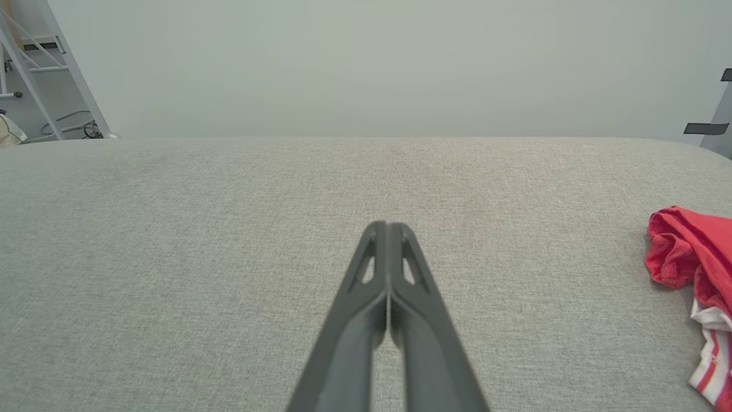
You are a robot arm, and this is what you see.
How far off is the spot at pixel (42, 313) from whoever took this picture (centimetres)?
29.6 centimetres.
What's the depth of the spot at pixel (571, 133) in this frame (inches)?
26.4 inches.
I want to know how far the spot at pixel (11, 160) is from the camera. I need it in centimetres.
53.7 centimetres.
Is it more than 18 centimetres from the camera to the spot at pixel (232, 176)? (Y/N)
Y.
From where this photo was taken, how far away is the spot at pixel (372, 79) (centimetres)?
67.6 centimetres.
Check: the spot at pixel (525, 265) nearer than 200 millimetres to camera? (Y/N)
N.
